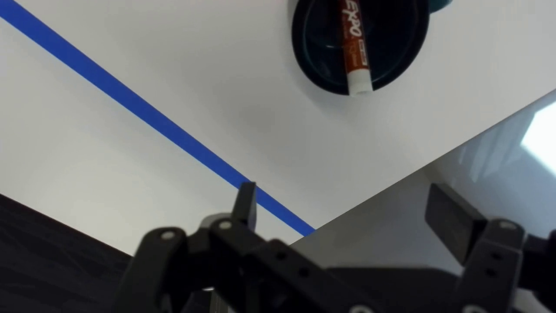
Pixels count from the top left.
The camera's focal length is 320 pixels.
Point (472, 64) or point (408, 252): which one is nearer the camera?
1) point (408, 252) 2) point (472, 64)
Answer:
2
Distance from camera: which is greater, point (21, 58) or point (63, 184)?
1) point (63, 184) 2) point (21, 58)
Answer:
1
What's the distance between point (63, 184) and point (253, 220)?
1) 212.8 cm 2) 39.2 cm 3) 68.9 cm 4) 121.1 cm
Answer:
2
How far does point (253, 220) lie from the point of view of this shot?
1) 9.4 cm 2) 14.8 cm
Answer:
2
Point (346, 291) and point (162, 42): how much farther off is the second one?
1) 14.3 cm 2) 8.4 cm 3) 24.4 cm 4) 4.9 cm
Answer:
3
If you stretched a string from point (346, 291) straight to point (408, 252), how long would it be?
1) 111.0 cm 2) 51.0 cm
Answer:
1
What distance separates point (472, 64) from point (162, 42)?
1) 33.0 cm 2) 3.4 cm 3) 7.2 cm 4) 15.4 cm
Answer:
1
